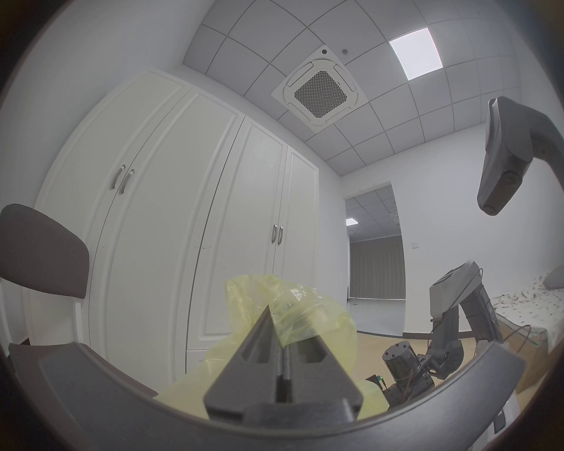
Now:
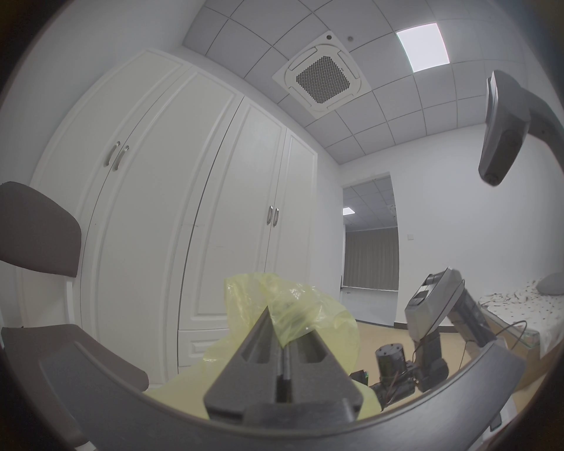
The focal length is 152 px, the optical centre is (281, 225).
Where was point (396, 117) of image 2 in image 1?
[394, 126]
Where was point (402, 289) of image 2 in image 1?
[409, 297]
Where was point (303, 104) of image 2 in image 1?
[303, 119]
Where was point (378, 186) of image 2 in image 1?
[379, 195]
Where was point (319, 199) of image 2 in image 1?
[322, 212]
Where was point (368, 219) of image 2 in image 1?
[372, 228]
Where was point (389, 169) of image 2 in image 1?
[390, 178]
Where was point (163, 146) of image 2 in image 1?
[168, 169]
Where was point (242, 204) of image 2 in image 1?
[247, 224]
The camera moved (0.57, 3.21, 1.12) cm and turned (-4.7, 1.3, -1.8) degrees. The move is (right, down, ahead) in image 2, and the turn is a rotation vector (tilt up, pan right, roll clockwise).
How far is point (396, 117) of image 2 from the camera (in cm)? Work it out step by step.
Same point in image 1: (394, 126)
Lens distortion: too large to triangulate
Depth ≈ 158.0 cm
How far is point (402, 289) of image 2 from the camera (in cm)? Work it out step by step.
Same point in image 1: (409, 297)
Lens distortion: too large to triangulate
Depth ≈ 168.4 cm
